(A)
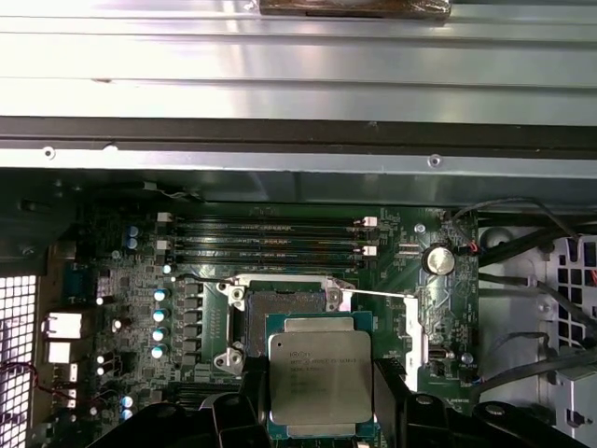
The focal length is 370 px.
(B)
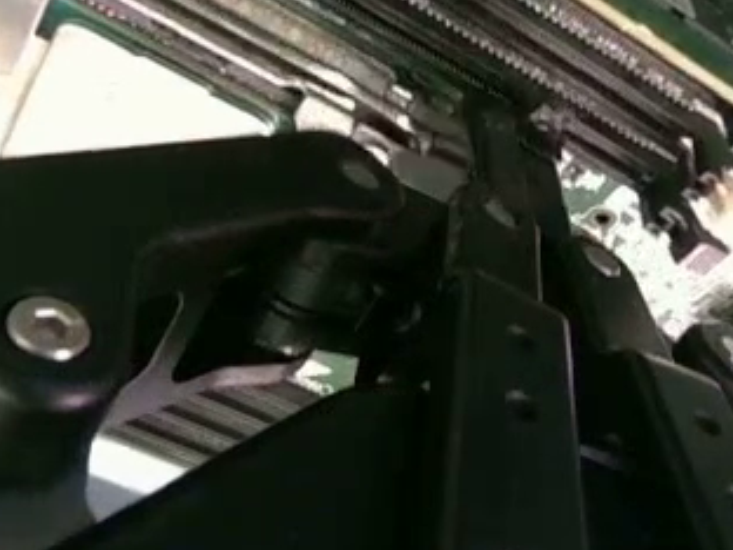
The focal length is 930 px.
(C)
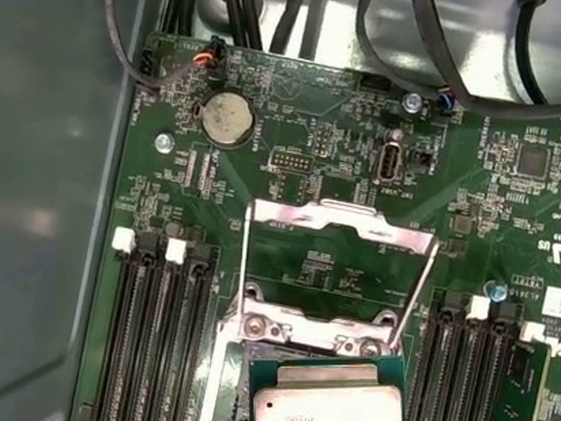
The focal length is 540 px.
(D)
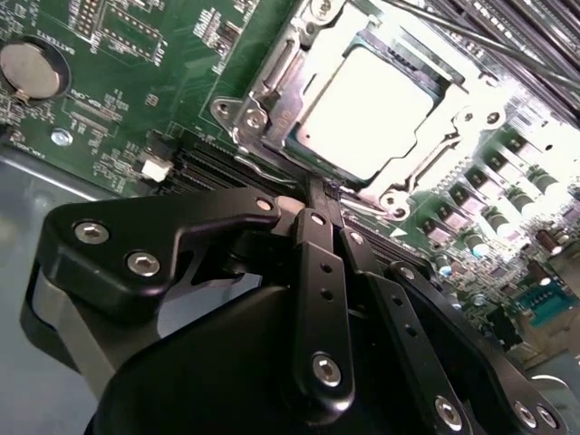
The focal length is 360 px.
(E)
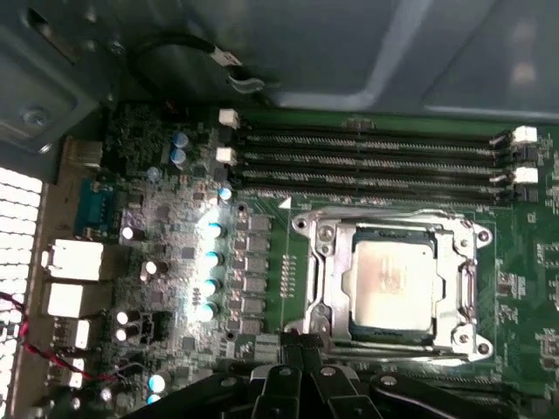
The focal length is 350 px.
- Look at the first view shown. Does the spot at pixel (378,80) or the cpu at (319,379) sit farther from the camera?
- Looking at the spot at pixel (378,80) and the cpu at (319,379), the one further back is the spot at pixel (378,80).
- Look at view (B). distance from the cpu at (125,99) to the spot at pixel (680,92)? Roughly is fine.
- The actual distance between the cpu at (125,99) and the spot at pixel (680,92) is close to 9 cm.
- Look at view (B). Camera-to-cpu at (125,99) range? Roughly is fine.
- The camera's distance to the cpu at (125,99) comes out to 15 cm.
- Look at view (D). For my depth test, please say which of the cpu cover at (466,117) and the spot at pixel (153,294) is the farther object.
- Between the spot at pixel (153,294) and the cpu cover at (466,117), the one that lies farther from the camera is the cpu cover at (466,117).
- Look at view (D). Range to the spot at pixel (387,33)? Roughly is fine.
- The depth of the spot at pixel (387,33) is 12 cm.
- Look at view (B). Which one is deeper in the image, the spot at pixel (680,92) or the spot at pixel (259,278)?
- Looking at the spot at pixel (259,278) and the spot at pixel (680,92), the one further back is the spot at pixel (680,92).
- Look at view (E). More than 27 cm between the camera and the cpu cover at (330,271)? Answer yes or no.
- No
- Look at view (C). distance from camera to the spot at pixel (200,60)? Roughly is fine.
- The spot at pixel (200,60) sits 20 cm from the camera.
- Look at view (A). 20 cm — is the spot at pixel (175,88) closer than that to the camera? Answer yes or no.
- No
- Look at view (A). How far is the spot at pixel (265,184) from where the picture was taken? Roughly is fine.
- Looking through the camera, the spot at pixel (265,184) is about 21 cm away.
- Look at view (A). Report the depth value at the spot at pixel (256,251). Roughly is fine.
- The spot at pixel (256,251) sits 28 cm from the camera.
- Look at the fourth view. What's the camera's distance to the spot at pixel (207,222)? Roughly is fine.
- Seen from the camera, the spot at pixel (207,222) lies at a depth of 9 cm.
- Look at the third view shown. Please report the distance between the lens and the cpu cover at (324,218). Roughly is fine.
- The distance from the camera to the cpu cover at (324,218) is 21 cm.
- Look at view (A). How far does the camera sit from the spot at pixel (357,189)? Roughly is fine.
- Along the camera's viewing axis, the spot at pixel (357,189) is 22 cm out.
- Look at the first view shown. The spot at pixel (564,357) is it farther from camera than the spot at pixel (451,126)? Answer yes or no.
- Yes
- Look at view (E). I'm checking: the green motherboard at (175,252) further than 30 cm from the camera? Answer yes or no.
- No
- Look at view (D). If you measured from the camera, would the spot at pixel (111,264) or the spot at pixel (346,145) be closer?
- When the spot at pixel (111,264) and the spot at pixel (346,145) are compared by distance to the camera, the closer is the spot at pixel (111,264).
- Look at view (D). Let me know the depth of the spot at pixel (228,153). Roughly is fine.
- The image puts the spot at pixel (228,153) at a depth of 16 cm.
